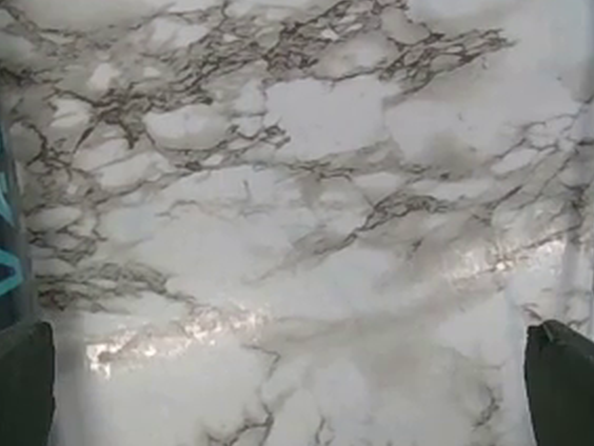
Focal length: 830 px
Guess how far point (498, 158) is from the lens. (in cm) 39.7 centimetres from the camera.
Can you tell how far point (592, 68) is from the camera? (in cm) It's roughly 40.6 centimetres from the lens.
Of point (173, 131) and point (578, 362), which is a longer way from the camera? The more distant is point (173, 131).
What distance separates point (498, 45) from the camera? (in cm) 40.8 centimetres.
